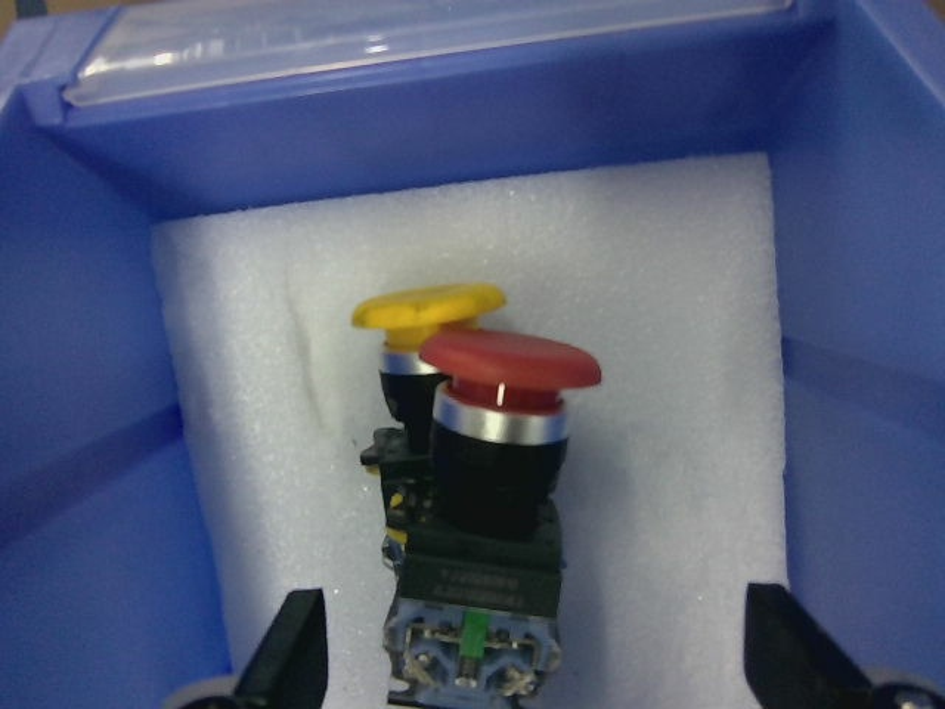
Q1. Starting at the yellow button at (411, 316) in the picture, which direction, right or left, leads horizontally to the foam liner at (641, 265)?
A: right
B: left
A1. A

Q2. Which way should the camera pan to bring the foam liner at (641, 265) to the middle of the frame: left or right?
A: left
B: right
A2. B

